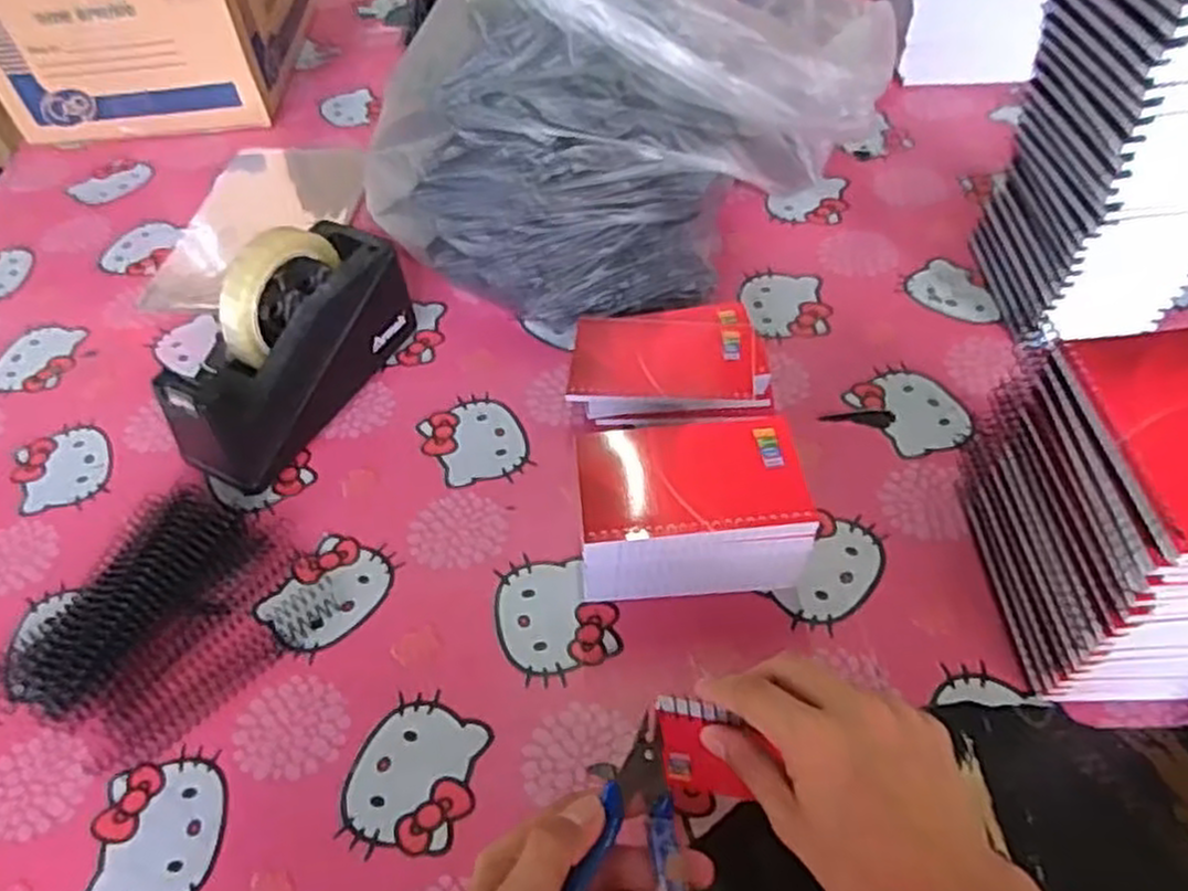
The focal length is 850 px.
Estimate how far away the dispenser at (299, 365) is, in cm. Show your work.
Endpoints: (181, 458), (393, 247)
True size ≈ 21.9 cm
Apparent size = √((393 − 181)² + (458 − 247)²) = 299 px
Depth = focal length × true size / apparent size = 850 × 21.9 / 299 = 62.3 cm
